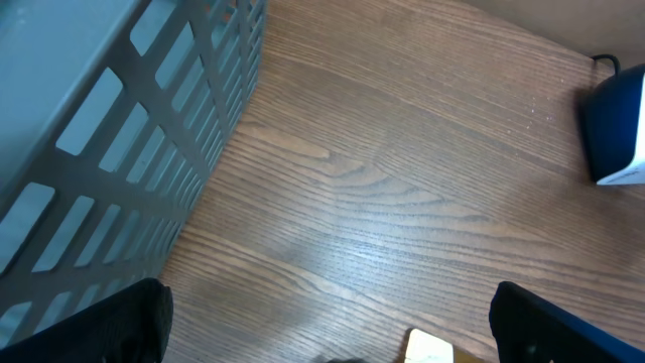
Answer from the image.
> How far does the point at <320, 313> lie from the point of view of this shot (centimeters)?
Approximately 31.1 cm.
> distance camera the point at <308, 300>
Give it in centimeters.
Approximately 31.2 cm.
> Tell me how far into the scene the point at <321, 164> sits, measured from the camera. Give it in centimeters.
Approximately 34.2 cm.
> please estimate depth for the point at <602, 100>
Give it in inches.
Approximately 14.3 in.
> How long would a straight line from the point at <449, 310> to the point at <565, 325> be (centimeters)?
Approximately 29.1 cm.
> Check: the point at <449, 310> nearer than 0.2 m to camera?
No.
